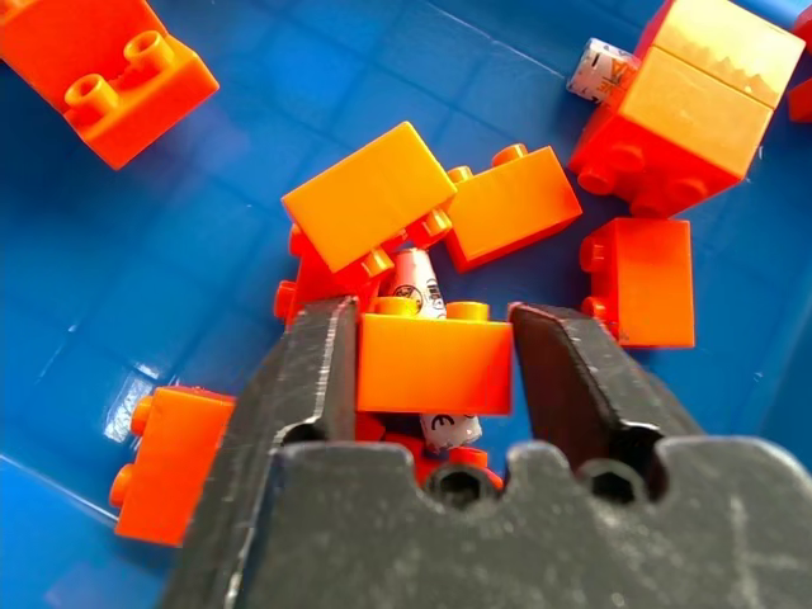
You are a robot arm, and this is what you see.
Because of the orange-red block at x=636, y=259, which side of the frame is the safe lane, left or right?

Left

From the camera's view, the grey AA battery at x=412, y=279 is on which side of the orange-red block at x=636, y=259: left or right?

Left

